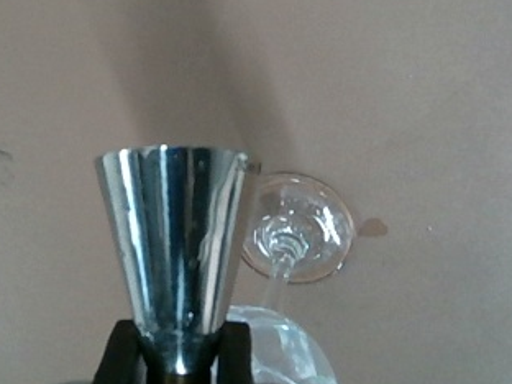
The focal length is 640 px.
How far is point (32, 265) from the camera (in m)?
0.412
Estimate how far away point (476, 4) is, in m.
0.288
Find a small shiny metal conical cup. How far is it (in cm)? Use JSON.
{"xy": [176, 201], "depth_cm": 13.8}
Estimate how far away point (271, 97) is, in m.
0.329
